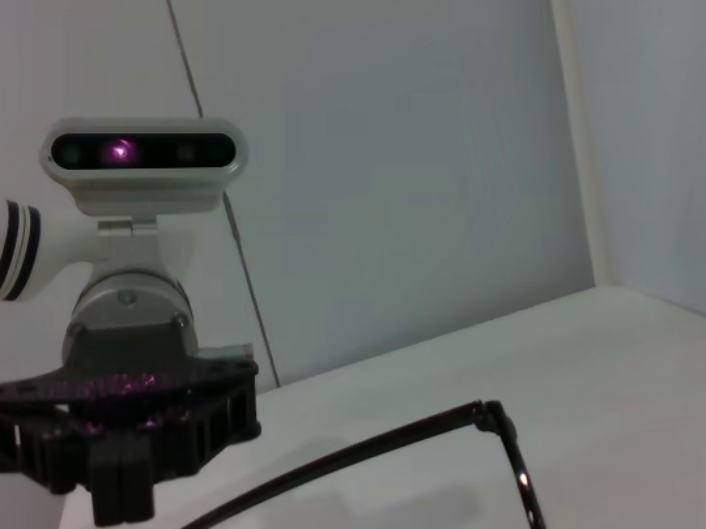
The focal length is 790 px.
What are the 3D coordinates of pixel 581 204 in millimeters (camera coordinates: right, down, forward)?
(240, -63, 827)

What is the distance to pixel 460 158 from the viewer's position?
2.564 ft

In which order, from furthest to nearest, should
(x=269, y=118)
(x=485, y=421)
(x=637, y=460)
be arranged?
1. (x=269, y=118)
2. (x=485, y=421)
3. (x=637, y=460)

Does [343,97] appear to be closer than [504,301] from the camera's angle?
Yes

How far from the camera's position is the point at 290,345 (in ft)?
2.58

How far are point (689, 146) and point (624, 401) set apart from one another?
21.8 centimetres

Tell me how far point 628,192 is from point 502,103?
149mm

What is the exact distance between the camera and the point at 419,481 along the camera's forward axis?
587 millimetres

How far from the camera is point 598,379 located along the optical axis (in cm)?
66.8

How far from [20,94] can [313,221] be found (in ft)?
0.89

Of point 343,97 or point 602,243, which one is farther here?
point 602,243

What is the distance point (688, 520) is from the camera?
47.5cm

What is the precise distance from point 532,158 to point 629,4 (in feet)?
0.60

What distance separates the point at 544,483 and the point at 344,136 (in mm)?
365

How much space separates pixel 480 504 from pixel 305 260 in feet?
1.02

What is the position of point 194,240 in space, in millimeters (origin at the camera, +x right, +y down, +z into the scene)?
(-146, -22, 731)

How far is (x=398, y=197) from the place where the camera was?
776 mm

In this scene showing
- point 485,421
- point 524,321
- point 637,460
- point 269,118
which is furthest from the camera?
point 524,321

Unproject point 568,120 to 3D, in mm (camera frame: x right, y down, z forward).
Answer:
(218, -146, 800)

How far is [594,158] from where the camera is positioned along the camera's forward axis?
79.4 centimetres

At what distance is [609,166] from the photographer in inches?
30.37

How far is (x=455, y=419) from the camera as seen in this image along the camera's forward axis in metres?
0.65

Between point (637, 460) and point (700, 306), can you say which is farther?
point (700, 306)
